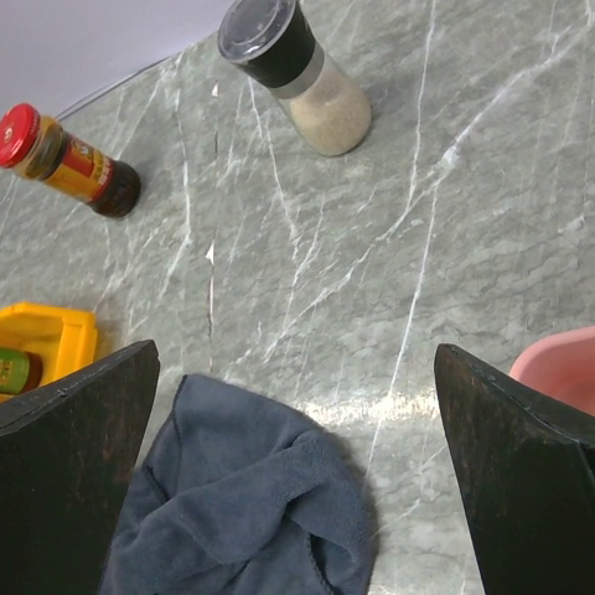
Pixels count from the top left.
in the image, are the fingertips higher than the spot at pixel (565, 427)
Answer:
Yes.
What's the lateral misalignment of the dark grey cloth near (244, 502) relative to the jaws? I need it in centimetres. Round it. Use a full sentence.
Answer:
The side-to-side move that centers the gripper on the dark grey cloth is 4 centimeters left.
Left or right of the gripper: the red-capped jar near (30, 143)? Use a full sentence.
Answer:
Horizontally, the red-capped jar near (30, 143) is offset from the gripper to the left.
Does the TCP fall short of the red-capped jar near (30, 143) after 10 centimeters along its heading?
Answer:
yes
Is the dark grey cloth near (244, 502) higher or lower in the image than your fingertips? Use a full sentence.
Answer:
In the image, the dark grey cloth near (244, 502) appears lower than the fingertips.
